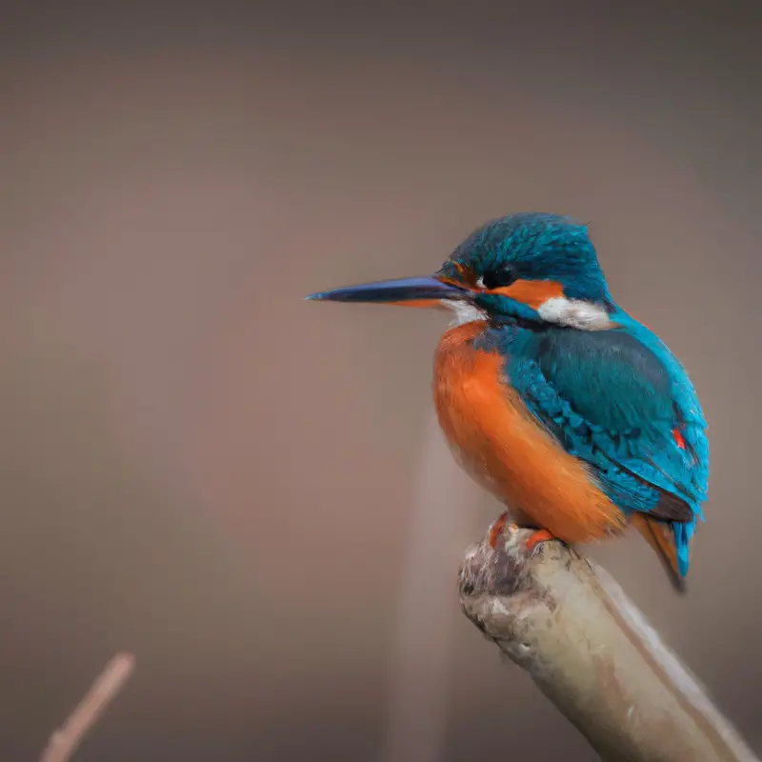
1. Give the depth of the point at <719, 90> relative to the camera. No need to be exact.
12 in.
2. Give the depth of the point at <546, 290> relative to the camera. No need to be exact.
11 in.
3. Is the point at <309, 122> less than 6 in from the camera? (Y/N)
N.
4. Can you measure the point at <719, 90> to the kingfisher seen at <558, 390>? No need to be exact.
4 in.
5. How far apart, point to point, are the point at <564, 189> and the point at <309, 122>? No need to be exact.
3 in.
6. Depth of the kingfisher seen at <558, 390> from the viewer? No need to be exact.
10 in.
